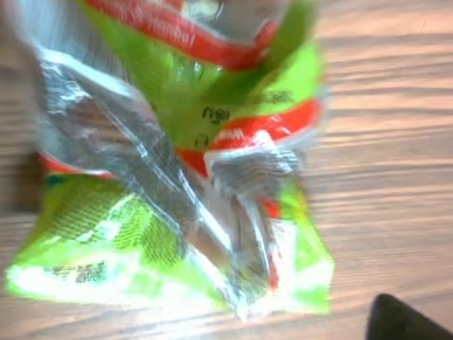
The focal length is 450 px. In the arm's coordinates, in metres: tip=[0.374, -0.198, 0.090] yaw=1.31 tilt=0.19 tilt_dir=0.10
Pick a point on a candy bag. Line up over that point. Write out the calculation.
Candy bag: pixel (182, 87)
Going straight down, the gripper lands at: (154, 180)
Error right in the picture ≈ 0.010 m
Error up in the picture ≈ 0.018 m
Picture right, in the arm's axes = (cos(yaw), sin(yaw)) = (cos(1.31), sin(1.31)) = (0.258, 0.966)
Picture up, in the arm's axes = (-sin(yaw), cos(yaw)) = (-0.966, 0.258)
Move = error right × picture right + error up × picture up = 0.010 × (0.258, 0.966) + 0.018 × (-0.966, 0.258) = (-0.015, 0.014) m
Goal = tip + move = (0.374, -0.198) + (-0.015, 0.014) = (0.359, -0.184) m
Length of the move = √((-0.015)² + 0.014²) = 0.021 m
Lined up to begin with (within 0.02 m)? 0.021 ≥ 0.02, so no
